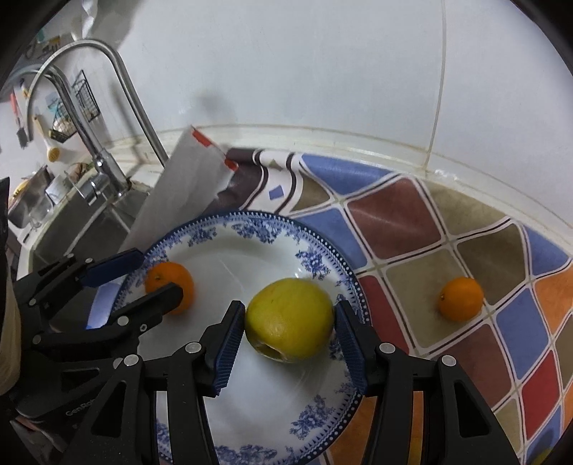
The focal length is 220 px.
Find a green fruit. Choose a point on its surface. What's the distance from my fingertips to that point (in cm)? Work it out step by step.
Where the fingertips would meet: pixel (291, 306), depth ≈ 12.9 cm
Green fruit: pixel (289, 320), depth ≈ 10.0 cm
Ahead = object depth - fingertip depth = 10.0 - 12.9 = -2.9 cm
Right of the fingertips ≈ -0.1 cm
Down from the fingertips ≈ -0.2 cm
Total distance = sqrt(ahead^2 + right^2 + down^2) = sqrt((-2.9)^2 + (-0.1)^2 + (-0.2)^2) = 2.9 cm
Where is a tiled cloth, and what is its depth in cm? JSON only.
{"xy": [407, 234], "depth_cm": 17.0}
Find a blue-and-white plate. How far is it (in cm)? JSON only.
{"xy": [277, 414], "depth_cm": 10.5}
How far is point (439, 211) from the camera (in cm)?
15.0
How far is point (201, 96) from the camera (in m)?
0.205
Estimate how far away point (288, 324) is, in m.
0.099
